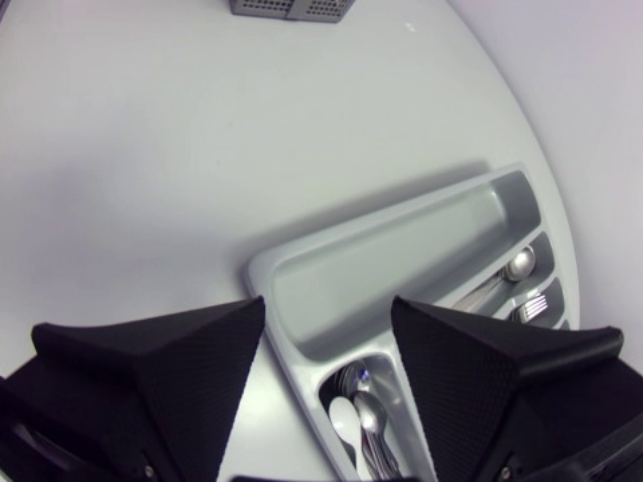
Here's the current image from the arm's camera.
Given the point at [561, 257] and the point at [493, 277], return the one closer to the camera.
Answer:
the point at [493, 277]
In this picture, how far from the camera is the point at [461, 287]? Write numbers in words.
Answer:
twenty-three centimetres
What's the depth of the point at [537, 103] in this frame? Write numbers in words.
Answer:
forty-eight centimetres
